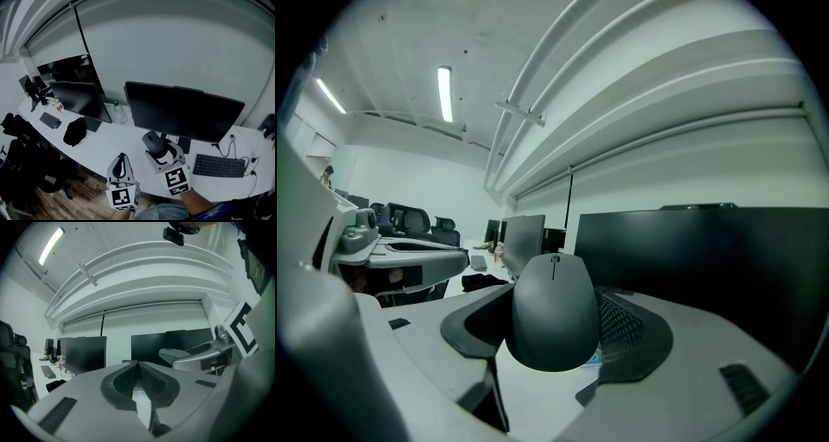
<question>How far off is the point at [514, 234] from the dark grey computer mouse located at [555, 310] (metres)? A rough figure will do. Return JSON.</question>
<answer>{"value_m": 0.7}</answer>
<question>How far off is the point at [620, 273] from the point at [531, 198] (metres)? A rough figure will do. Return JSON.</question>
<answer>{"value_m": 1.9}</answer>
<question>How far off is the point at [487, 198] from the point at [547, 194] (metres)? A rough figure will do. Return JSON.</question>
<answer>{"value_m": 2.1}</answer>
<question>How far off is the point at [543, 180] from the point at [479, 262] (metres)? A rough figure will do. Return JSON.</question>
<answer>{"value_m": 1.2}</answer>
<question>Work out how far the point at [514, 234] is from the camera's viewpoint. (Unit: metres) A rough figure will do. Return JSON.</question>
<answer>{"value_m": 0.7}</answer>
